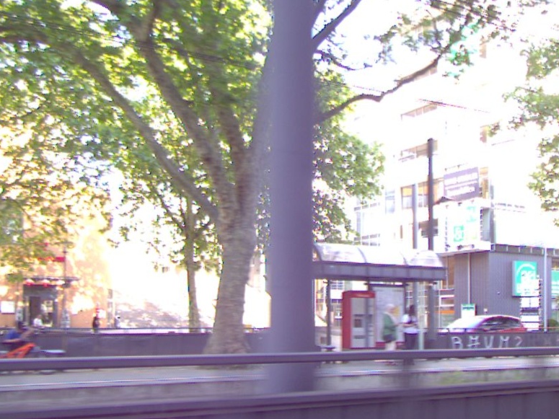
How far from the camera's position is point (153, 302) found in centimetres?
6990

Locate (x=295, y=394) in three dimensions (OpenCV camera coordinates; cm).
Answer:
(6, 63, 246)

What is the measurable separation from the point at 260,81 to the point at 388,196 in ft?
224

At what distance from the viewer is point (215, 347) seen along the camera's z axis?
53.6ft

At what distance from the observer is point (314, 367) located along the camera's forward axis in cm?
233

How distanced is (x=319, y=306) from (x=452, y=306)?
184 ft

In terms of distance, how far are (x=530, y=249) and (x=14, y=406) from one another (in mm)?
51849

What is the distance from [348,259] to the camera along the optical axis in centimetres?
1842

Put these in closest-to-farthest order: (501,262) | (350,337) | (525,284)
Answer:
(350,337), (525,284), (501,262)

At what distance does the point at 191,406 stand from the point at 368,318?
30.9 ft

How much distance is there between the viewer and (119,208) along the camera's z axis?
3997 centimetres

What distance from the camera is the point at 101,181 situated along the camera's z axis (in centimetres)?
3461

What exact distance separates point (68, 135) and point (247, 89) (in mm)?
32070

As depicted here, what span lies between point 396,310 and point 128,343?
830 cm

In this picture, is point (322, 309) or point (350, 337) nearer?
point (322, 309)

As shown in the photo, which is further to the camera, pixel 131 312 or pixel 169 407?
pixel 131 312

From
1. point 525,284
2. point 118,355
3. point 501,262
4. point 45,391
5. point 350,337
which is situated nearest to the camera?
point 45,391

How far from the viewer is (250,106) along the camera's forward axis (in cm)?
272

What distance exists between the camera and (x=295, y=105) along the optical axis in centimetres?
264

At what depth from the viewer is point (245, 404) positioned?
11.2 metres

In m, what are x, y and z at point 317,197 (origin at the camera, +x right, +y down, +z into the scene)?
(0.14, -0.04, 2.59)

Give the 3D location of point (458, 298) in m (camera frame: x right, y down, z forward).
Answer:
(14.19, 6.83, 55.91)

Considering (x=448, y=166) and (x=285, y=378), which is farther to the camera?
(x=448, y=166)
